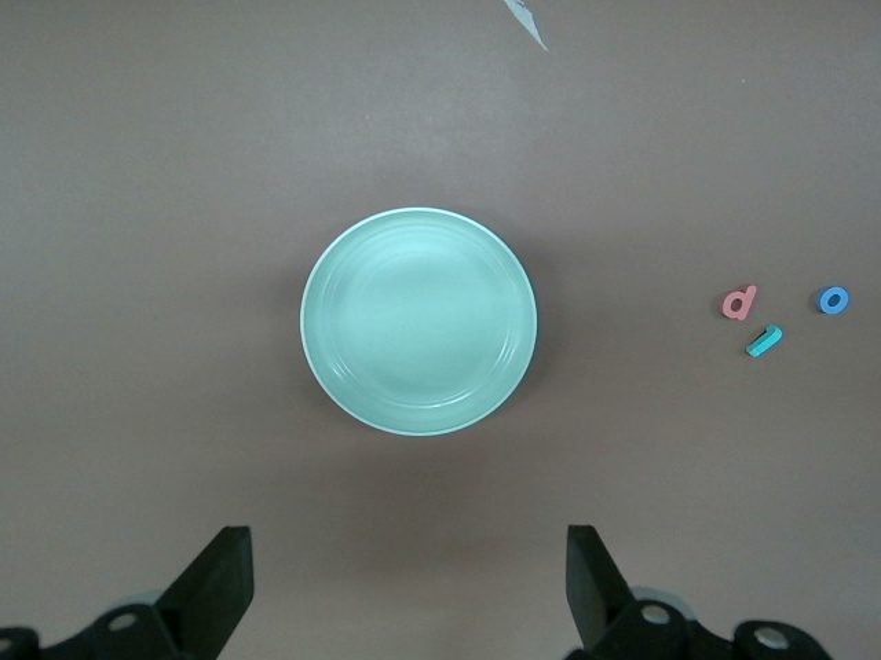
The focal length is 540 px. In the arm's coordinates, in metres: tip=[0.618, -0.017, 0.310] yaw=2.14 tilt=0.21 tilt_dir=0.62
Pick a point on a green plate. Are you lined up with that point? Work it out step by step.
Green plate: pixel (420, 319)
Spot straight below the gripper: (427, 302)
Gap right in the picture ≈ -0.007 m
Gap up in the picture ≈ -0.016 m
Picture right, in the arm's axes = (cos(yaw), sin(yaw)) = (cos(2.14), sin(2.14)) = (-0.539, 0.842)
Picture up, in the arm's axes = (-sin(yaw), cos(yaw)) = (-0.842, -0.539)
Move = gap right · picture right + gap up · picture up = -0.007 · (-0.539, 0.842) + (-0.016) · (-0.842, -0.539) = (0.017, 0.003) m
New position = tip + move = (0.618, -0.017) + (0.017, 0.003) = (0.635, -0.014) m
Distance to move = √(0.017² + 0.003²) = 0.017 m
Lined up (within 0.02 m)? 0.017 < 0.02, so yes
